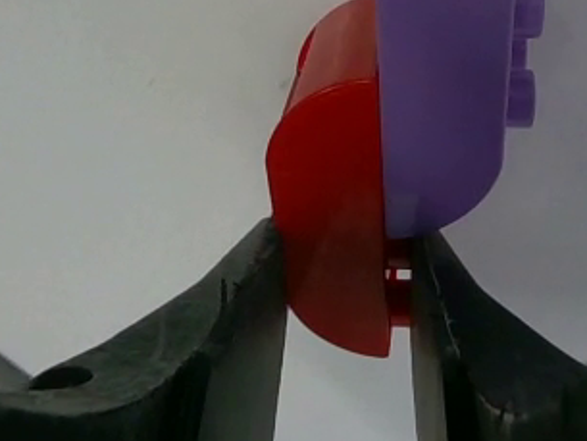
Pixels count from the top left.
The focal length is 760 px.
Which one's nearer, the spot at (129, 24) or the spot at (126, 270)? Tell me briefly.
The spot at (129, 24) is the nearer one.
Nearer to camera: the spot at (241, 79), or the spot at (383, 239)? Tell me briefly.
I'd say the spot at (383, 239).
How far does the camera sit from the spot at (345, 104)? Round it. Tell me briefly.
Roughly 11 centimeters.
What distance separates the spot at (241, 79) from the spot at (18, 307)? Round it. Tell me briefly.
I'd say 11 centimeters.
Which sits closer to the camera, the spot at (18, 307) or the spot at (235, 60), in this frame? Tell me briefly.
The spot at (235, 60) is nearer.
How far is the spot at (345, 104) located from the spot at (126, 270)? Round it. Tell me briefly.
Estimated: 11 centimeters.
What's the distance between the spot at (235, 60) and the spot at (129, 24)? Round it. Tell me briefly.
2 centimeters
